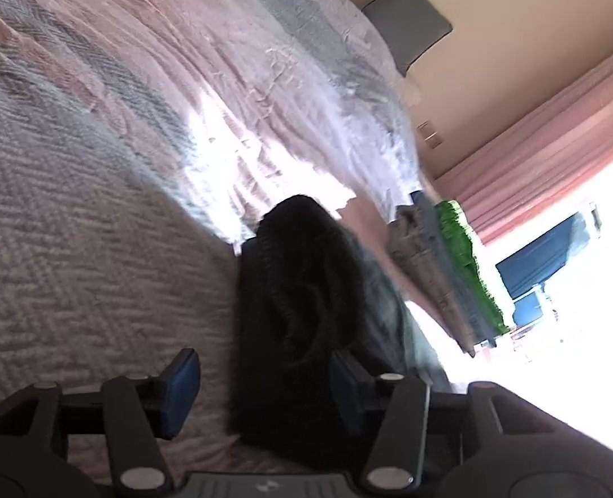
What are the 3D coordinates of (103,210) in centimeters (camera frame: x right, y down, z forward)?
(-10.0, -1.9, 19.2)

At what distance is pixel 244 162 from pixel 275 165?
77mm

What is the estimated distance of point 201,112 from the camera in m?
0.41

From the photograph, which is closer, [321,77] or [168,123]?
[168,123]

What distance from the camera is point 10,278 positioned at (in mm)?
130

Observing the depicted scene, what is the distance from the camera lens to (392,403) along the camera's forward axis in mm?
87

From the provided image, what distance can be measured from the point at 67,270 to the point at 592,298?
2.41 metres

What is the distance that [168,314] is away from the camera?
19.7 centimetres

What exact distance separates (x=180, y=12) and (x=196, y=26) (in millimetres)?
36

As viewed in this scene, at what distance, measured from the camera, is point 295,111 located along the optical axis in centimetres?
78.3

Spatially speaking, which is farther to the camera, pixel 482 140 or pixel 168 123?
pixel 482 140

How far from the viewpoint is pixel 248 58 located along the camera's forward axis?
2.395 feet

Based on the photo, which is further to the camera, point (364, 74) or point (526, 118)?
point (526, 118)

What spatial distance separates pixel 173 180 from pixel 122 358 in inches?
6.61

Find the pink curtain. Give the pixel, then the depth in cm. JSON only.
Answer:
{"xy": [574, 127], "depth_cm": 178.0}

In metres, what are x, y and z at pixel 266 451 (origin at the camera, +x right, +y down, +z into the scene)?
(-0.019, 0.102, 0.194)

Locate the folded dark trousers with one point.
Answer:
(303, 303)

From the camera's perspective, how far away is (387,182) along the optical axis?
1.08 m

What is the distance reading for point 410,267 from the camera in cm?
78.6
